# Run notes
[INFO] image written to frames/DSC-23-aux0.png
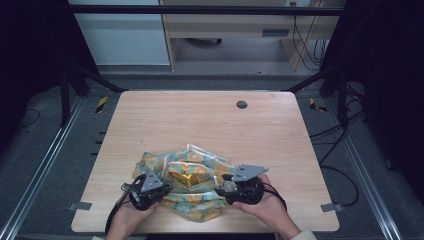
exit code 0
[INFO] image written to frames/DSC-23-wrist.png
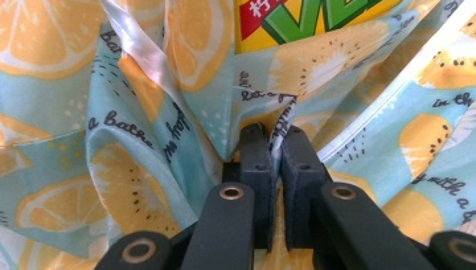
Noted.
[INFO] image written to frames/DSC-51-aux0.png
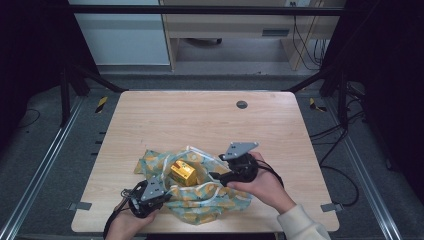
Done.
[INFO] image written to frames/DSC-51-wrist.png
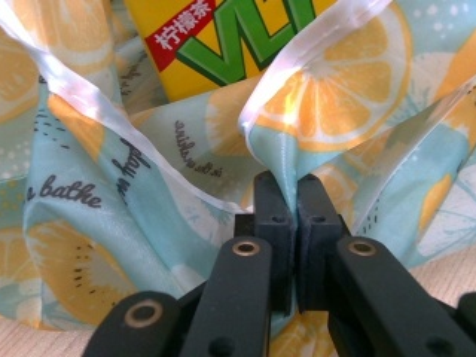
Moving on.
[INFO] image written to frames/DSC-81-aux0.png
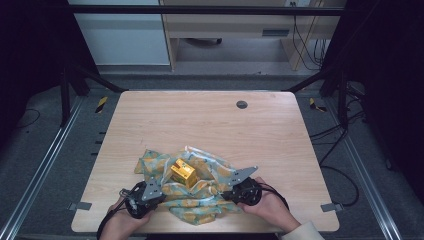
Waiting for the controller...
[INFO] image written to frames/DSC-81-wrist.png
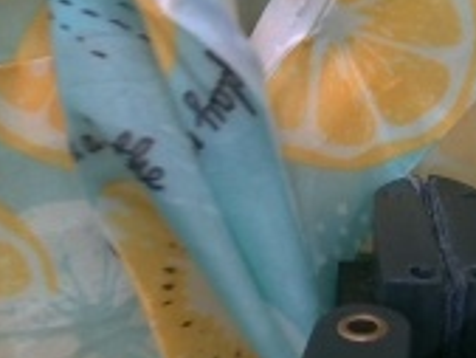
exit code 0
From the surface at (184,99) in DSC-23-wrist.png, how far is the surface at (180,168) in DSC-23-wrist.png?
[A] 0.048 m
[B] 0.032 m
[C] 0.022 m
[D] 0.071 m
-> C
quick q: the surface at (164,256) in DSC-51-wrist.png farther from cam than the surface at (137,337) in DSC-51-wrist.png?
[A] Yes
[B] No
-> A
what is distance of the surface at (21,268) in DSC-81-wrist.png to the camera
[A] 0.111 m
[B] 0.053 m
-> A
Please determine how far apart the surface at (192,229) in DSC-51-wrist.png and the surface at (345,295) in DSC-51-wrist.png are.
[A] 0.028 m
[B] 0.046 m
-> B
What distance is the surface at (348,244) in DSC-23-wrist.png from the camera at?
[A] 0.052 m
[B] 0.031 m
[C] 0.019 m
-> A
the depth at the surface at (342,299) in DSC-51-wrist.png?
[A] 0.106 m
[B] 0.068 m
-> B
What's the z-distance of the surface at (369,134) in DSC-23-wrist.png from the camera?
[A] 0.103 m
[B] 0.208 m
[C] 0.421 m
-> A
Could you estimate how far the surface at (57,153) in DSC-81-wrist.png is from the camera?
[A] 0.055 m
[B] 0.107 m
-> B
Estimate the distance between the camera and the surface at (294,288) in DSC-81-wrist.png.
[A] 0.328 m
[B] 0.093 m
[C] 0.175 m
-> B
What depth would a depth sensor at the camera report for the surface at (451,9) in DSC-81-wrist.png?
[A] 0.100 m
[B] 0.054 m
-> A
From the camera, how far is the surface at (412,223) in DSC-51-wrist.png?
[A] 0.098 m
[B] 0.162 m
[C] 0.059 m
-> A
